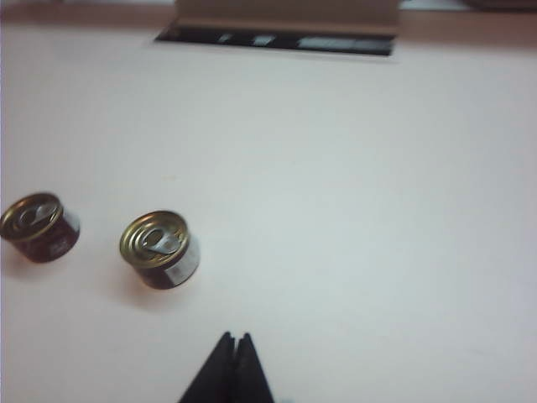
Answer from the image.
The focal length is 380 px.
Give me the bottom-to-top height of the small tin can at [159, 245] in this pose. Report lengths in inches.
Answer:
1.5
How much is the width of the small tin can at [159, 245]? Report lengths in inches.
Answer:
2.5
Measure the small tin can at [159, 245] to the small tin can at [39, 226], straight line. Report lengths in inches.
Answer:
4.6
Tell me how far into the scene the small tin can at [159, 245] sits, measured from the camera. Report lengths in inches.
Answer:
11.7
